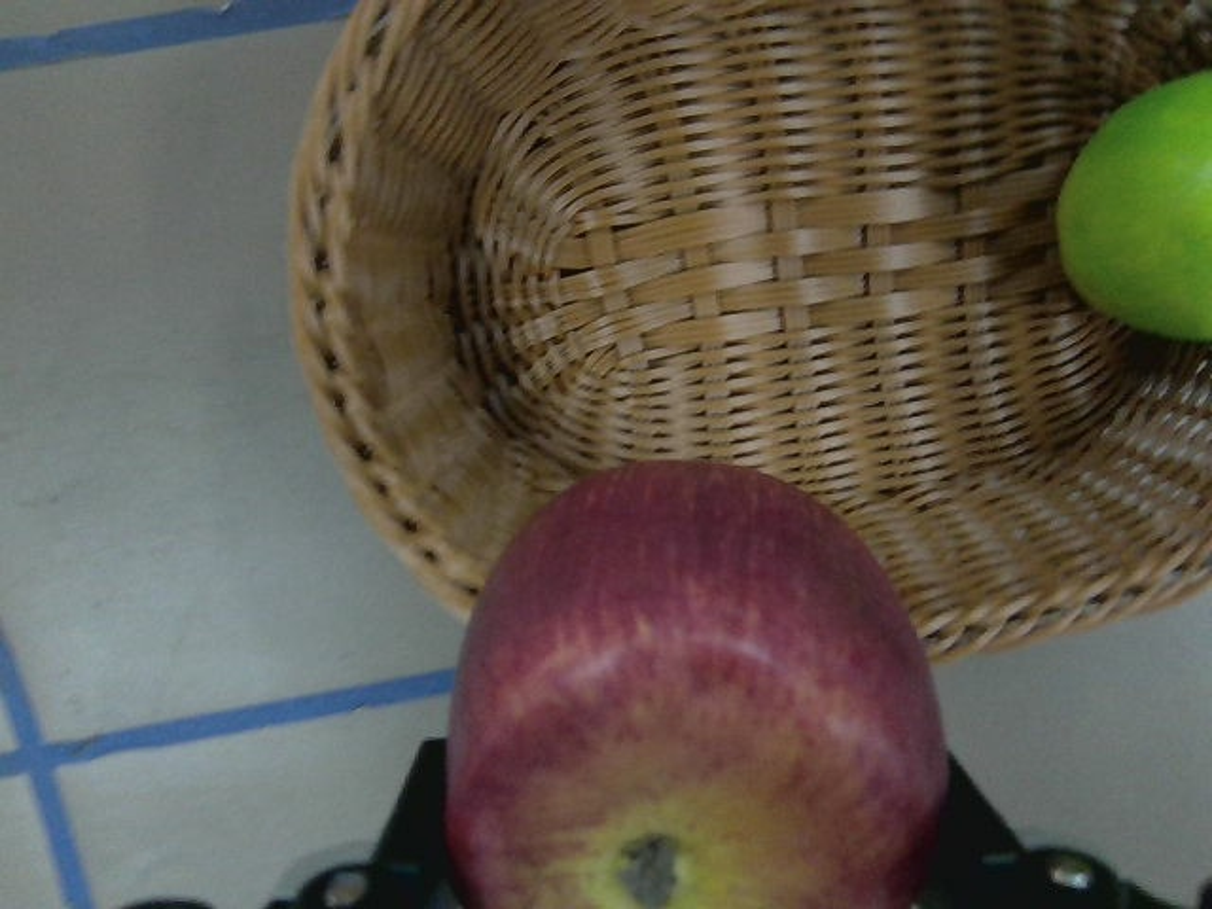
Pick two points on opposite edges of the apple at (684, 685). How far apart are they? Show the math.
True span: about 6.9 cm
Endpoints: (455, 685), (932, 685)
Span in pixels = 932 - 455 = 477 px
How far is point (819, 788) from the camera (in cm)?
11.2
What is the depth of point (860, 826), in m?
0.11
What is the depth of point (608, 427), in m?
0.31
